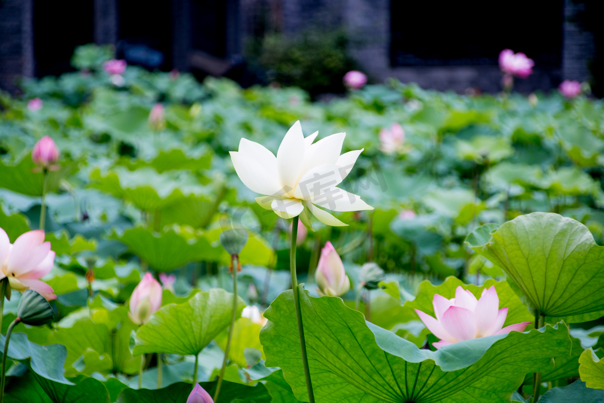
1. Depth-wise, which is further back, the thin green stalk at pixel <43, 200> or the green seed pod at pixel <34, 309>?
The thin green stalk.
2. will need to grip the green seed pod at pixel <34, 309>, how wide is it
5.3 cm.
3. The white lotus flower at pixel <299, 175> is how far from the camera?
104.6 cm.
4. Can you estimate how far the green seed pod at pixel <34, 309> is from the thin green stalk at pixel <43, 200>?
82.0 cm.
